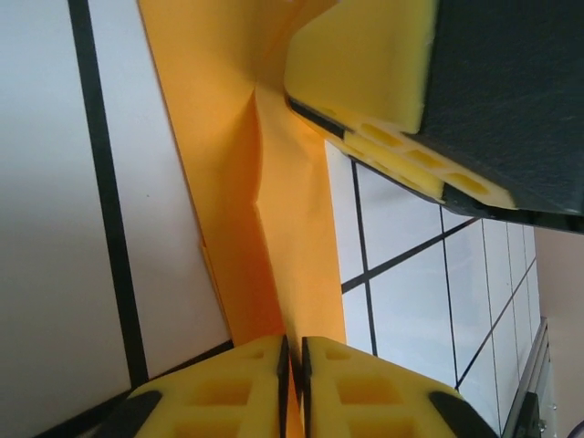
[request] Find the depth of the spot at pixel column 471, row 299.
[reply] Approximately 26.9 cm
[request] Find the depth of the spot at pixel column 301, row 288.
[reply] Approximately 11.5 cm
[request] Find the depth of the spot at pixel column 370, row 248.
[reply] Approximately 15.7 cm
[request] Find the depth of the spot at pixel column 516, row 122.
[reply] Approximately 6.5 cm
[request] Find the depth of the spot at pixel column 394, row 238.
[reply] Approximately 17.5 cm
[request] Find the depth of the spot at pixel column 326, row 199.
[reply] Approximately 12.9 cm
